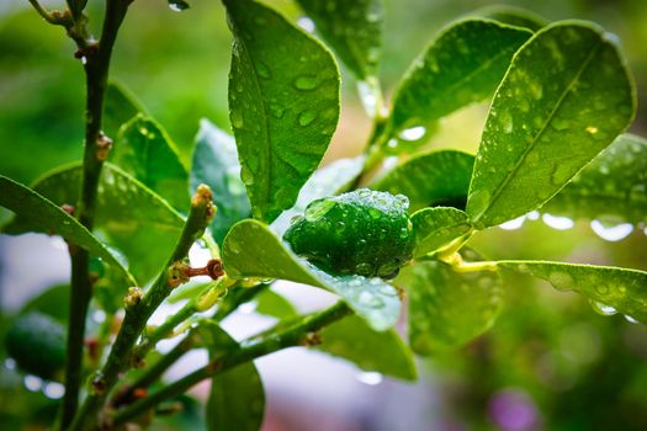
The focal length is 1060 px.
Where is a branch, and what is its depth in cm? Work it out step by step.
Position in the image: (238, 358)
Edges: (112, 420), (346, 307)
Apparent size = √((346 − 112)² + (420 − 307)²) = 260 px
Real size ≈ 5.7 cm
Depth = focal length × real size ÷ apparent size = 1060 × 5.7 ÷ 260 = 23.2 cm
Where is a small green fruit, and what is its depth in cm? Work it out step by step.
Position in the image: (355, 233)
Edges: (284, 235), (412, 233)
Apparent size = √((412 − 284)² + (235 − 233)²) = 128 px
Real size ≈ 2.4 cm
Depth = focal length × real size ÷ apparent size = 1060 × 2.4 ÷ 128 = 19.9 cm
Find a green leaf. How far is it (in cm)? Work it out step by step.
Position in the image: (549, 120)
Edges: (477, 225), (608, 33)
Apparent size = √((608 − 477)² + (225 − 33)²) = 232 px
Real size ≈ 4.3 cm
Depth = focal length × real size ÷ apparent size = 1060 × 4.3 ÷ 232 = 19.6 cm
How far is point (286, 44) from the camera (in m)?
0.19
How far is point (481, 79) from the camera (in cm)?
25.0
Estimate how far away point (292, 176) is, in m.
0.21
